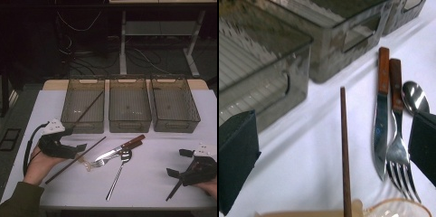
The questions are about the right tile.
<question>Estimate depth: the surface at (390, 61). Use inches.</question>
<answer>~11.2 inches.</answer>
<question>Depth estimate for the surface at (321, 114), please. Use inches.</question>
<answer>~8.8 inches.</answer>
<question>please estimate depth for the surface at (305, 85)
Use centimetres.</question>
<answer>~21.3 centimetres.</answer>
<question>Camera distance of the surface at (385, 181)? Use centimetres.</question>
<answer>~18.3 centimetres.</answer>
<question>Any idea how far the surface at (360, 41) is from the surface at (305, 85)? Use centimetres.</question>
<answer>~11.0 centimetres.</answer>
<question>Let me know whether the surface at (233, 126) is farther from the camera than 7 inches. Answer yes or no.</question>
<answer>No.</answer>
